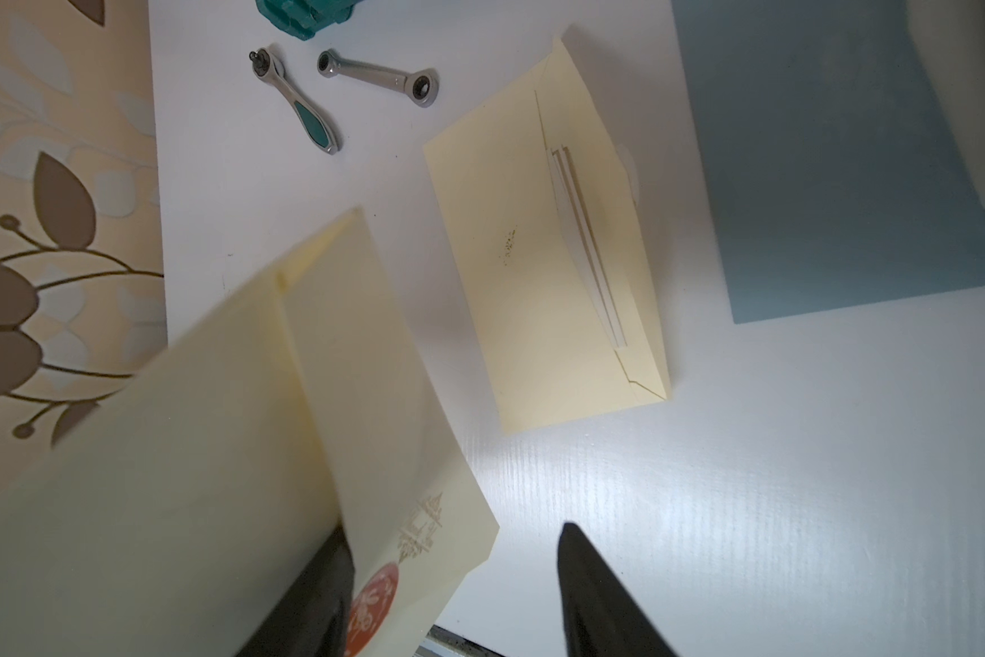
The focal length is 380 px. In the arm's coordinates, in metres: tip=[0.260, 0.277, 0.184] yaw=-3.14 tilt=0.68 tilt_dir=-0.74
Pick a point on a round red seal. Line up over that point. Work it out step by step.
Round red seal: at (372, 602)
Going straight down, the gripper lands at: (592, 411)
Gap right in the picture: about -0.025 m
Gap up in the picture: about -0.021 m
Picture right, in the arm's axes = (cos(yaw), sin(yaw)) = (cos(-3.14), sin(-3.14)) = (-1.000, -0.002)
Picture up, in the arm's axes = (-sin(yaw), cos(yaw)) = (0.002, -1.000)
Move = gap right * picture right + gap up * picture up = -0.025 * (-1.000, -0.002) + (-0.021) * (0.002, -1.000) = (0.025, 0.021) m
Goal = tip + move = (0.260, 0.277) + (0.025, 0.021) = (0.285, 0.298) m
Distance to move = sqrt(0.025^2 + 0.021^2) = 0.033 m
Lined up before moving (within 0.02 m)? 0.033 >= 0.02, so no
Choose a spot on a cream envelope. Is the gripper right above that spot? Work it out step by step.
Cream envelope: at (527, 168)
Going straight down, the gripper lands at: (592, 411)
Gap right in the picture: about -0.045 m
Gap up in the picture: about 0.153 m
Picture right, in the arm's axes = (cos(yaw), sin(yaw)) = (cos(-3.14), sin(-3.14)) = (-1.000, -0.002)
Picture up, in the arm's axes = (-sin(yaw), cos(yaw)) = (0.002, -1.000)
Move = gap right * picture right + gap up * picture up = -0.045 * (-1.000, -0.002) + 0.153 * (0.002, -1.000) = (0.045, -0.153) m
Goal = tip + move = (0.260, 0.277) + (0.045, -0.153) = (0.305, 0.124) m
Distance to move = sqrt(0.045^2 + (-0.153)^2) = 0.159 m
Lined up (within 0.02 m)? 0.159 >= 0.02, so no
